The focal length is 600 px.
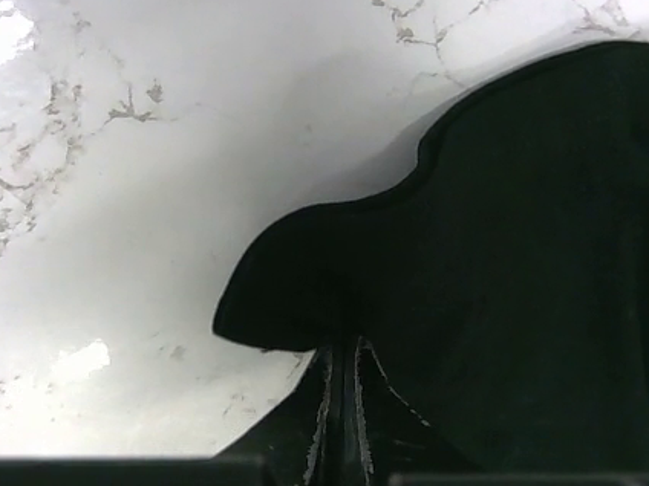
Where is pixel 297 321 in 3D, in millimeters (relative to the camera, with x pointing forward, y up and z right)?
(149, -20, -7)

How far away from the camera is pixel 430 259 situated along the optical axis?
0.503 feet

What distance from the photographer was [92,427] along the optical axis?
0.14 m

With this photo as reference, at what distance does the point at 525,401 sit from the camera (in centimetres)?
17.6

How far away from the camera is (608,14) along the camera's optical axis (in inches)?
5.94

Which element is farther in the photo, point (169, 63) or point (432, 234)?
point (432, 234)

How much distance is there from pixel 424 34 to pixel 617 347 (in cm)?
11.1

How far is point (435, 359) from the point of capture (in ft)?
0.53

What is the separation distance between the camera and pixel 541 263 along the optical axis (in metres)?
0.17

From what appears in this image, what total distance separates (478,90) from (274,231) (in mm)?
60

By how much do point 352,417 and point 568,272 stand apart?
101 millimetres

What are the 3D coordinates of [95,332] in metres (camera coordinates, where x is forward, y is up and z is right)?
(0.138, -0.021, -0.052)

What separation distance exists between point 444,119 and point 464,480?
0.404 ft

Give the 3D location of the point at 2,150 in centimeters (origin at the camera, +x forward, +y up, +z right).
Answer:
(12.1, 1.8, -6.3)

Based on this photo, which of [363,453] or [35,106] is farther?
[35,106]

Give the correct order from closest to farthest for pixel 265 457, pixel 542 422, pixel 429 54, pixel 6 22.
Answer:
pixel 265 457, pixel 6 22, pixel 429 54, pixel 542 422

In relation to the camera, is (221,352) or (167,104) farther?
(221,352)

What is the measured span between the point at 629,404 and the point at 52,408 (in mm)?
167

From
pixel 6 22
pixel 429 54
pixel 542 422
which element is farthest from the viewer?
pixel 542 422

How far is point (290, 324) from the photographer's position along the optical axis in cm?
14.9

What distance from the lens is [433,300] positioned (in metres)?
0.16

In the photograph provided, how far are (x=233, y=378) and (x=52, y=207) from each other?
0.06 m

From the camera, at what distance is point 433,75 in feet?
0.47
